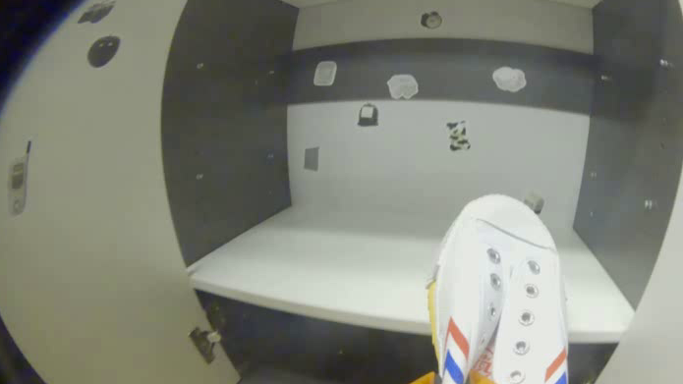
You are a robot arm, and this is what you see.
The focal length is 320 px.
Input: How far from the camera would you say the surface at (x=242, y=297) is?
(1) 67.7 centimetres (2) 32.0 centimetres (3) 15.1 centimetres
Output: (2) 32.0 centimetres
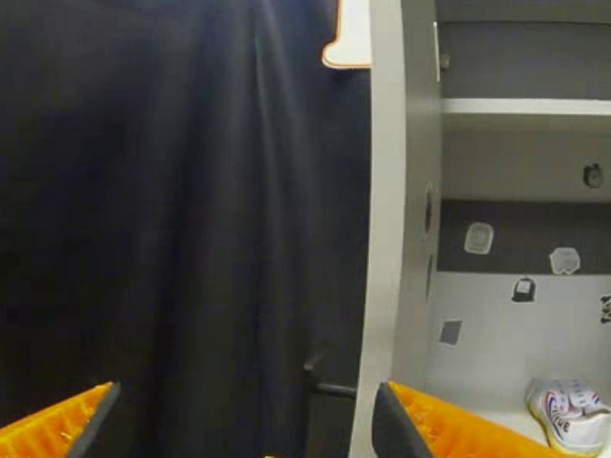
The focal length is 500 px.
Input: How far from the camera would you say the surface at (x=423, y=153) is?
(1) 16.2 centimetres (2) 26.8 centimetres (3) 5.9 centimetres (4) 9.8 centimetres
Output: (2) 26.8 centimetres
